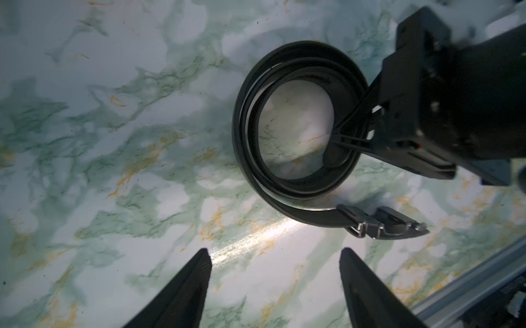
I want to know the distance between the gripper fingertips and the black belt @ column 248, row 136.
Around 9.6 centimeters.

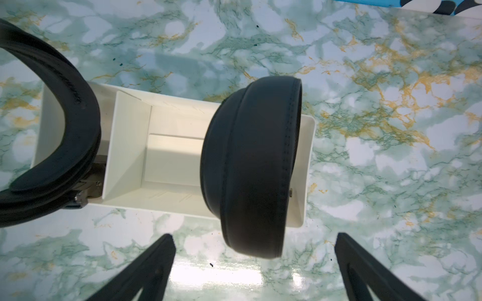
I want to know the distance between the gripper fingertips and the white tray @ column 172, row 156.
Around 19.0 centimeters.

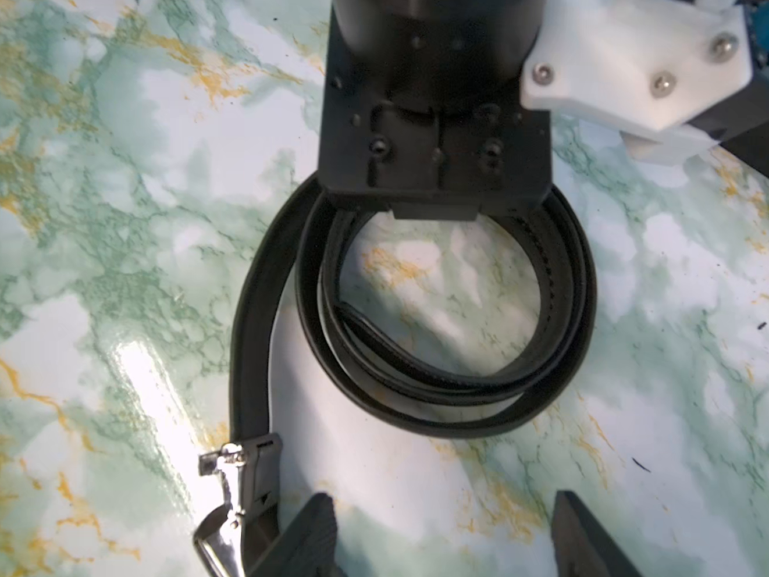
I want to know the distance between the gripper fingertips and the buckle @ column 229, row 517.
Around 10.0 centimeters.

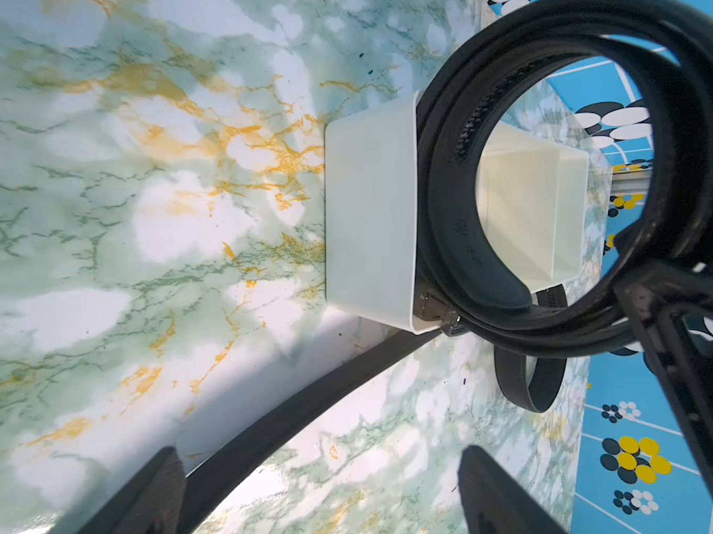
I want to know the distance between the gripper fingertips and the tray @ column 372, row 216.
Around 13.3 centimeters.

